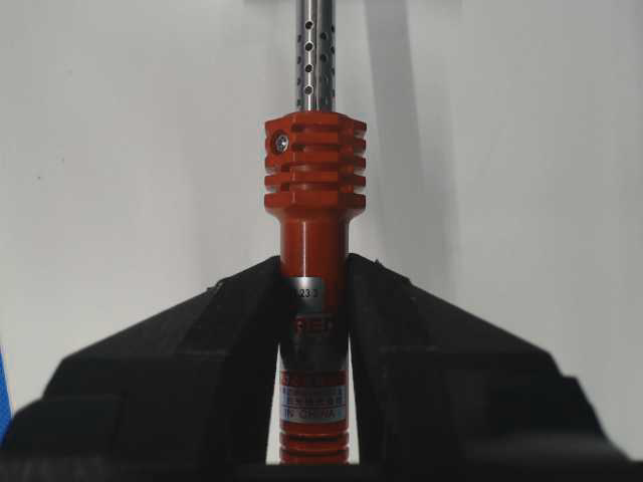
I'm wondering how far the spot at (x=634, y=161) is from the spot at (x=241, y=302). Use inches. Leave out the unit.

7

Depth reading at the spot at (x=489, y=91)? Use inches. Leave out the unit.

9

Does the spot at (x=508, y=100) appear closer to the camera than the spot at (x=317, y=79) in this picture? Return a boolean.

false

Is the distance from the camera to the spot at (x=241, y=302) greater than the distance to the spot at (x=586, y=270)? Return a boolean.

false

How far away from the viewer does the spot at (x=634, y=161) sit? Use inches. Leave out the unit.

9

Camera distance of the spot at (x=385, y=202)? Use inches. Leave out the unit.

9

